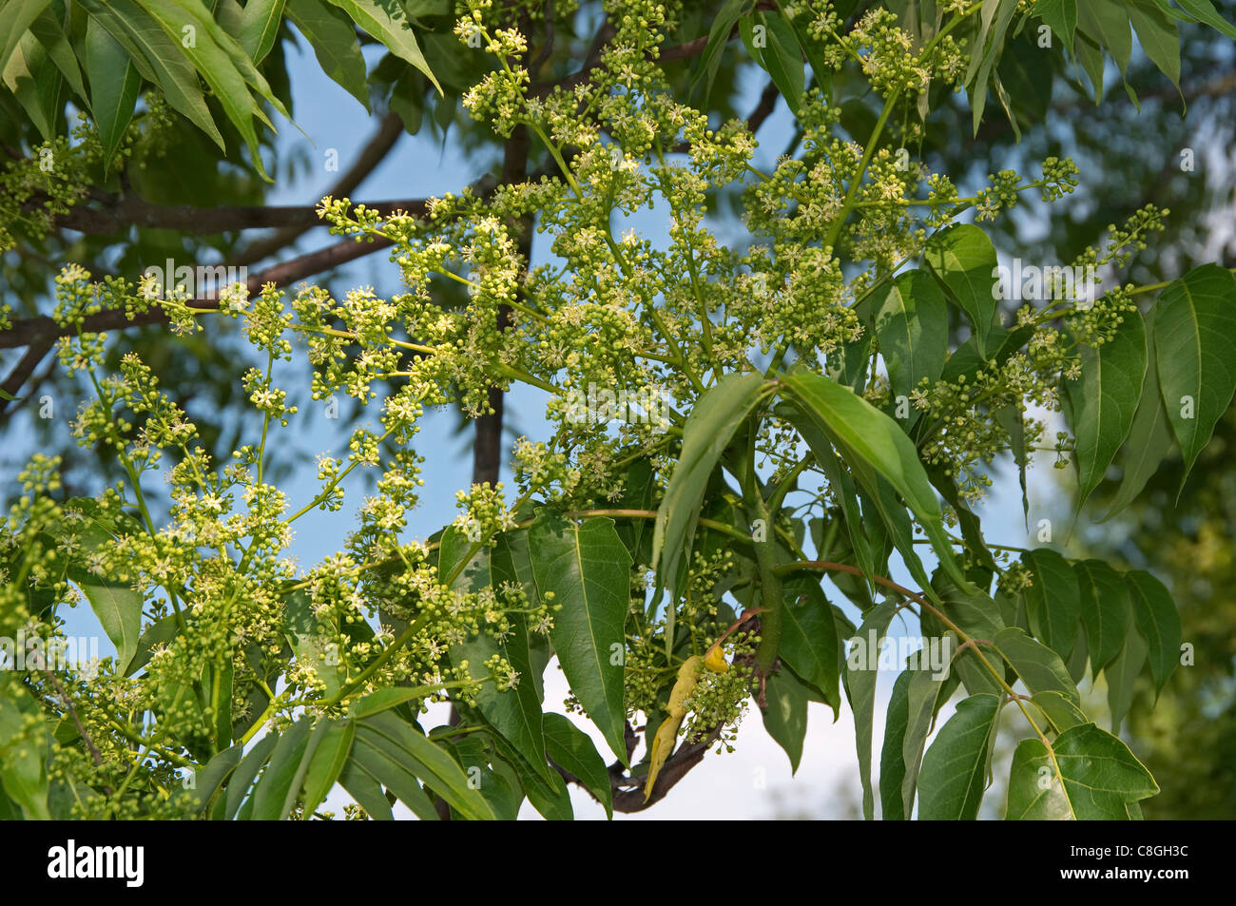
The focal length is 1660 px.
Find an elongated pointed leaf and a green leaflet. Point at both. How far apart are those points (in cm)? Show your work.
Elongated pointed leaf: at (588, 612), depth ≈ 70.4 cm
Green leaflet: at (485, 646), depth ≈ 70.6 cm
Offset across the image ≈ 4.6 cm
Depth offset = 70.6 − 70.4 = 0.2 cm
Total distance = √(offset across the image² + depth offset²) = √(4.6² + 0.2²) = 4.6 cm
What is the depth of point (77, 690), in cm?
64.5
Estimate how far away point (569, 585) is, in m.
0.709
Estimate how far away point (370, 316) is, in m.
0.711
